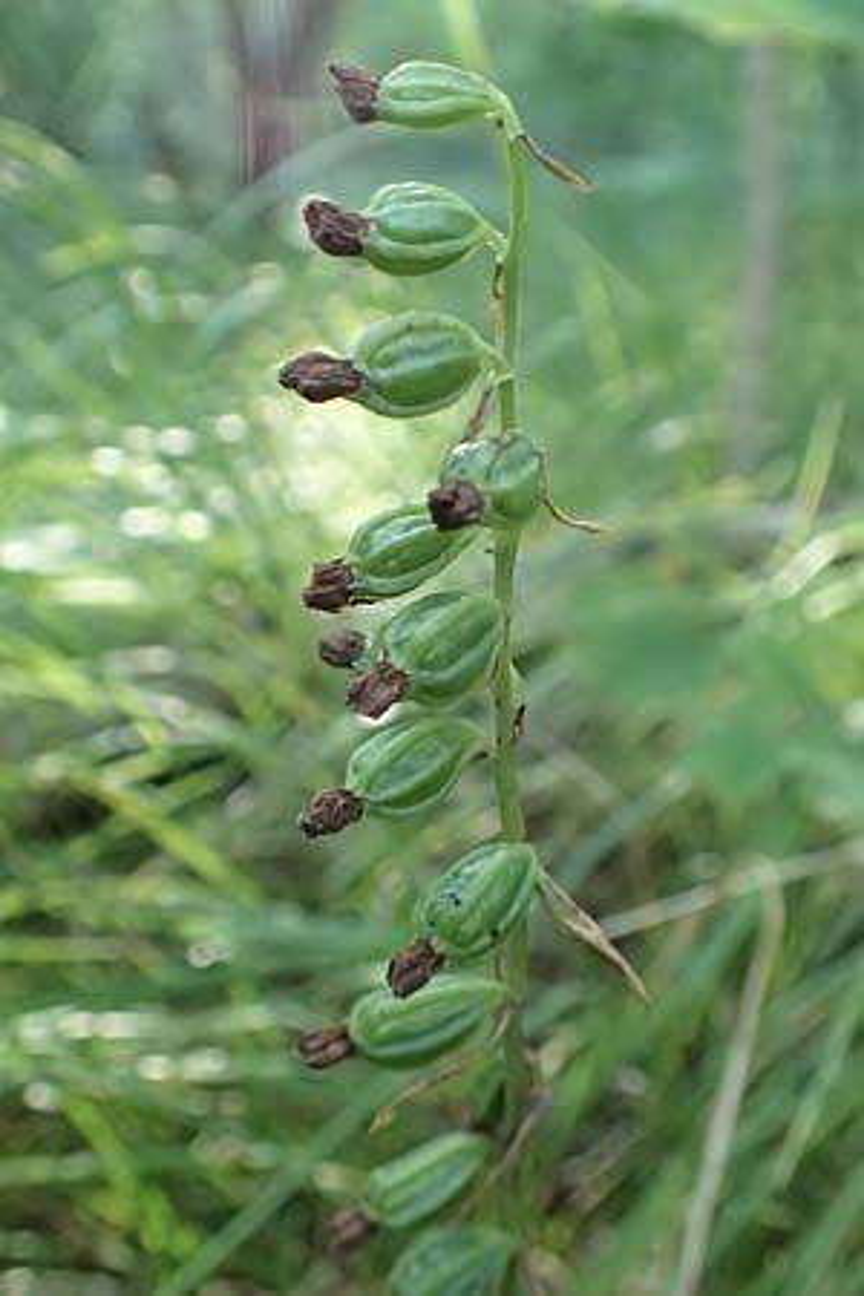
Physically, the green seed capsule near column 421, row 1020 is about 1 cm in length.
